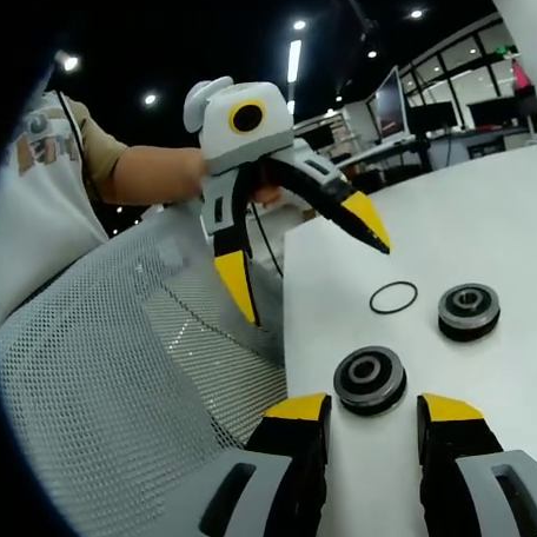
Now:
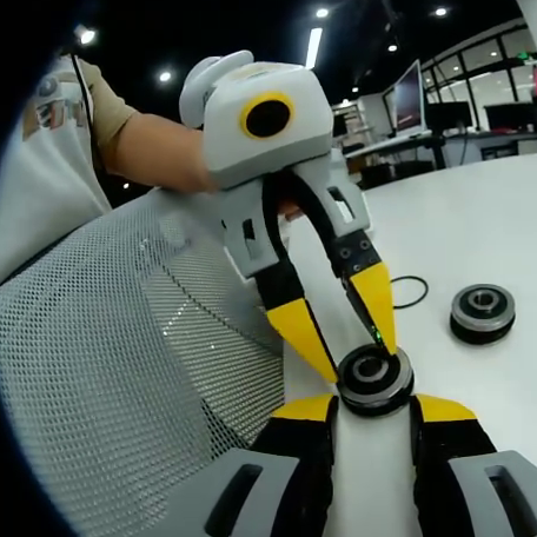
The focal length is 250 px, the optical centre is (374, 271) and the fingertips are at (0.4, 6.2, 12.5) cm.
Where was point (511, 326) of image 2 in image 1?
[497, 322]
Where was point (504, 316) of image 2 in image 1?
[489, 312]
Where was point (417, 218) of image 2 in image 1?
[405, 223]
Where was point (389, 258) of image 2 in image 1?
[379, 267]
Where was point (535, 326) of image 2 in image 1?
[521, 320]
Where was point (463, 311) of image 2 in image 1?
[449, 311]
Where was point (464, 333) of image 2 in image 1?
[451, 332]
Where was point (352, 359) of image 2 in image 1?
[348, 363]
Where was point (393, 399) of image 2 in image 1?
[386, 397]
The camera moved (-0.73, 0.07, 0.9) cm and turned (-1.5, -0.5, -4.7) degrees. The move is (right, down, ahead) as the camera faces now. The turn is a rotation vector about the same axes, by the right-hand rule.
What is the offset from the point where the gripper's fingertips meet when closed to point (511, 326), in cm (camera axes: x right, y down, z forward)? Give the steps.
In image 1: (497, 322)
Lens distortion: too large to triangulate
Depth ≈ 13.5 cm
Right of the camera ≈ 8.5 cm
Down from the camera ≈ 3.4 cm
Offset = (right, down, depth) − fingertips = (8.5, 3.4, 13.5) − (0.4, 6.2, 12.5) = (8.1, -2.8, 1.0) cm
Would closing now pinch that exact spot? no
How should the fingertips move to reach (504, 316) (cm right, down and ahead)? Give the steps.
In image 1: (489, 312)
Lens distortion: too large to triangulate
Depth ≈ 13.1 cm
Right of the camera ≈ 7.7 cm
Down from the camera ≈ 2.6 cm
Offset = (right, down, depth) − fingertips = (7.7, 2.6, 13.1) − (0.4, 6.2, 12.5) = (7.3, -3.6, 0.6) cm
Would closing now pinch that exact spot? no
